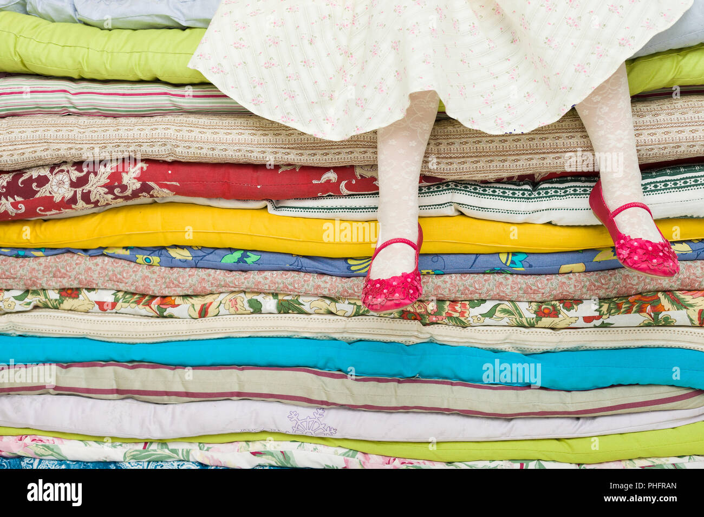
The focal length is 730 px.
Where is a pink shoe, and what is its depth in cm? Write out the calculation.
Position in the image: (635, 247)
Endpoints: (589, 194), (669, 276)
Size in the image = sqrt((669 - 589)**2 + (276 - 194)**2) = 115 px
Actual size ~ 13.5 cm
Depth = focal length * actual size / size in the image = 730 * 13.5 / 115 = 85.7 cm
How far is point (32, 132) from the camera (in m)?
1.018
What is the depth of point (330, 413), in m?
1.053
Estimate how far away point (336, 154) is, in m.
0.983
